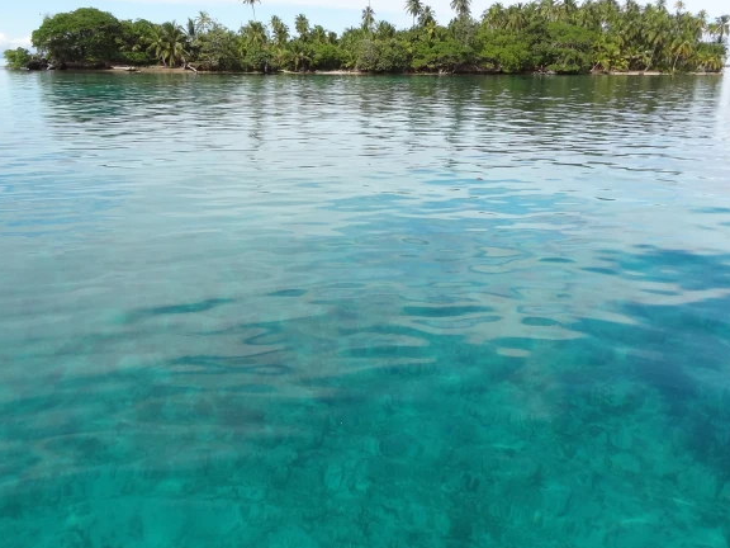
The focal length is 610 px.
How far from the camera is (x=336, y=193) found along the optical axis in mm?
16099

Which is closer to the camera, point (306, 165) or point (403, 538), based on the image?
point (403, 538)

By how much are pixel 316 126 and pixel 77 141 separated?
12.2 m

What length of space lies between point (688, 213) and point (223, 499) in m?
13.2

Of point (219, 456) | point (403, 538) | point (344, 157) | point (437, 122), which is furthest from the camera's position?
point (437, 122)

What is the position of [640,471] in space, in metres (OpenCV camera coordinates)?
(2.42, 1.73, 5.25)

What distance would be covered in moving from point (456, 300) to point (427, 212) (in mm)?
5410

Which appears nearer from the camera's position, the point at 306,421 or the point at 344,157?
the point at 306,421

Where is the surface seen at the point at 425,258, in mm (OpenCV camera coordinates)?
(1075, -281, 10845)

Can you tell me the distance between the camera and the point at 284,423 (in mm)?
5945

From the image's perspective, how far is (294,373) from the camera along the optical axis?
6.86m

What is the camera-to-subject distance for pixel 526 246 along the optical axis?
1146cm

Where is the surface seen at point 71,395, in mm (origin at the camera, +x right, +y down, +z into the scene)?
(-3068, 1269, 6440)

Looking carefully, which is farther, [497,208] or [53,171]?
[53,171]

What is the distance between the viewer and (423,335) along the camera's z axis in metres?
7.81

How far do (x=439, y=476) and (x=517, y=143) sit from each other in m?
23.1

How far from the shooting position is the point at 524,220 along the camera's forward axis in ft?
44.2

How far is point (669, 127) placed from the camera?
3452 cm

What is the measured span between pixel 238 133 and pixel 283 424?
2557cm

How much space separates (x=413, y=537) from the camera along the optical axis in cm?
454

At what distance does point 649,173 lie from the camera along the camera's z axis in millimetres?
19556

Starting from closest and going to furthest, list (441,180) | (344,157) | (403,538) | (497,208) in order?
(403,538) → (497,208) → (441,180) → (344,157)

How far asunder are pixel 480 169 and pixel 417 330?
13191 mm
